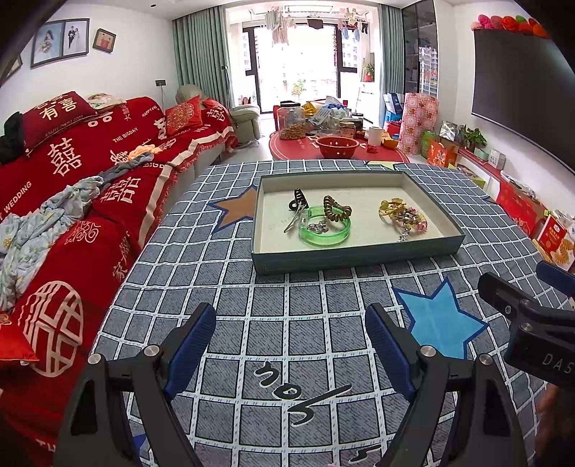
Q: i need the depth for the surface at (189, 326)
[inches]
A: I'd estimate 3.3 in.
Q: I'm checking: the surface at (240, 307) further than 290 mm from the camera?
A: no
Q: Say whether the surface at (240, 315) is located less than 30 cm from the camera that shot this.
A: yes
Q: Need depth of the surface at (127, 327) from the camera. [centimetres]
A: Approximately 20.2 cm.
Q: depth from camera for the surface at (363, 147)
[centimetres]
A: It's 100.4 cm away.
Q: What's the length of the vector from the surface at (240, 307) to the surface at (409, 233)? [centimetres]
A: Just about 25.2 cm.
